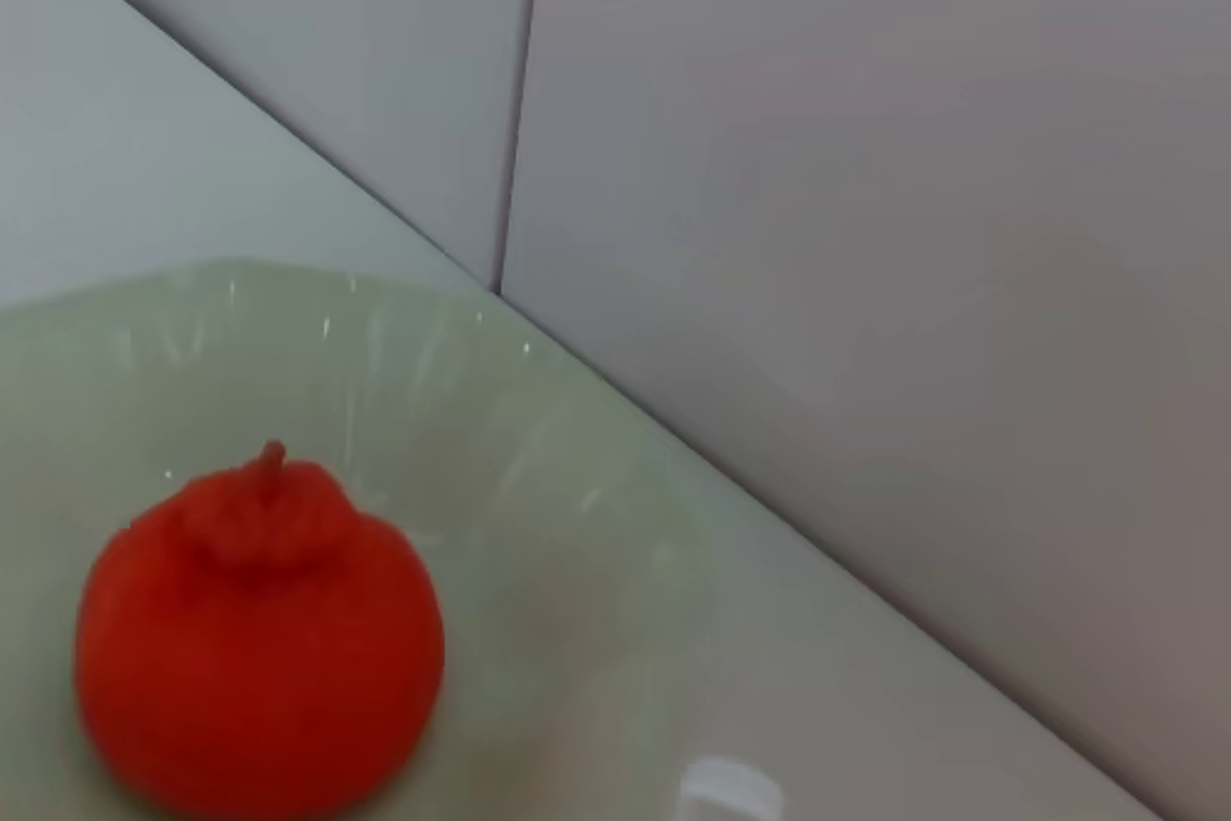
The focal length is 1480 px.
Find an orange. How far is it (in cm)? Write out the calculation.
Pixel: (261, 632)
Edge pixels: (102, 757), (413, 550)
Span in pixels = sqrt((413 - 102)**2 + (757 - 550)**2) = 374 px
Actual span ~ 8.3 cm
Distance from the camera = focal length * actual span / span in pixels = 1480 * 8.3 / 374 = 32.8 cm
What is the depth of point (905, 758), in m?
0.378
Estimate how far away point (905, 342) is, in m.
0.386
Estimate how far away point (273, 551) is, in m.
0.329
